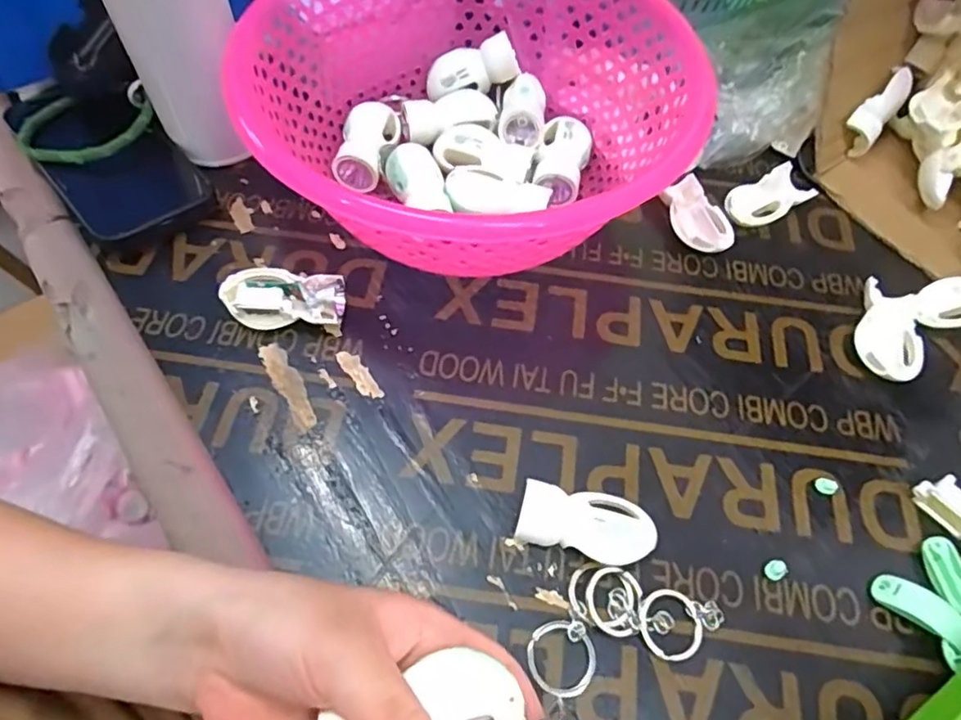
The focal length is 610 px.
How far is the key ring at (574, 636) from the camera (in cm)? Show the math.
Opposite edges: (561, 620), (561, 700)
Real size: about 3.5 cm
Size in the image = 700 - 620 = 80 px
Distance from the camera = focal length * real size / size in the image = 610 * 3.5 / 80 = 26.7 cm
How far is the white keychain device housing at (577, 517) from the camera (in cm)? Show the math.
Opposite edges: (520, 506), (657, 542)
Real size: about 6.7 cm
Size in the image = sqrt((657 - 520)^2 + (542 - 506)^2) = 142 px
Distance from the camera = focal length * real size / size in the image = 610 * 6.7 / 142 = 28.8 cm
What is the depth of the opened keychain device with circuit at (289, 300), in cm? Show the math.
Opposite edges: (218, 294), (346, 302)
Real size: about 7.3 cm
Size in the image = sqrt((346 - 218)^2 + (302 - 294)^2) = 128 px
Distance from the camera = focal length * real size / size in the image = 610 * 7.3 / 128 = 34.8 cm
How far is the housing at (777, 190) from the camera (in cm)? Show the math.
Opposite edges: (739, 226), (813, 188)
Real size: about 5.5 cm
Size in the image = sqrt((813 - 739)^2 + (226 - 188)^2) = 83 px
Distance from the camera = focal length * real size / size in the image = 610 * 5.5 / 83 = 40.4 cm
